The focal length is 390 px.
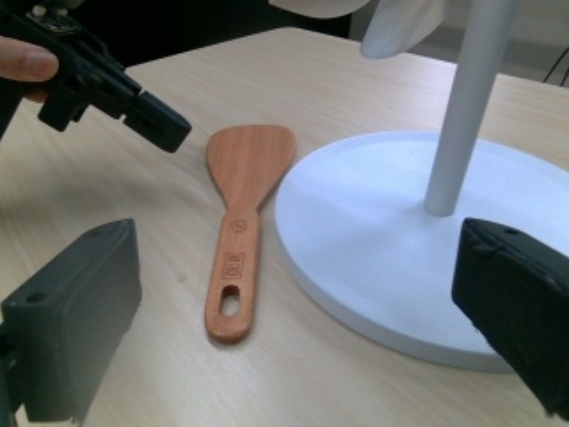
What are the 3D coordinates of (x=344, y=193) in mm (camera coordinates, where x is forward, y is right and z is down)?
(260, 39, -14)

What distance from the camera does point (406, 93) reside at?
0.42 meters

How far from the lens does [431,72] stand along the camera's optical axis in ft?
1.55

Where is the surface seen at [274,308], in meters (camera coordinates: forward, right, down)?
(0.198, -0.005, 0.049)

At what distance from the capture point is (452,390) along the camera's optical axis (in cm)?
16.4

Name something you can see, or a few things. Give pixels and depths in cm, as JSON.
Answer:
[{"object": "spatula", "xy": [239, 214], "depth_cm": 24.6}]

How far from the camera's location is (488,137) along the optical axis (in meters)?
0.34

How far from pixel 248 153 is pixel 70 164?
0.502 ft

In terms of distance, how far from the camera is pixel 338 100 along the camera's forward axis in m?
0.41

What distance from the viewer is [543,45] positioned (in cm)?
121.4

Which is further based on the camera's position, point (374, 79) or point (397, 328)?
point (374, 79)

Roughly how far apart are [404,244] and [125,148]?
0.25 meters

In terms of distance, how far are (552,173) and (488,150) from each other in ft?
0.15

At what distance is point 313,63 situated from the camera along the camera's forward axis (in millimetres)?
510

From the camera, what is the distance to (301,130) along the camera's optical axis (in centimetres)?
35.5

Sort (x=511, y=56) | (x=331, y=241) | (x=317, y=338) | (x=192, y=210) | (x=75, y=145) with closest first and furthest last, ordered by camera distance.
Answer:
1. (x=317, y=338)
2. (x=331, y=241)
3. (x=192, y=210)
4. (x=75, y=145)
5. (x=511, y=56)

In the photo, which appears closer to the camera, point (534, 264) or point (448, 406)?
point (534, 264)
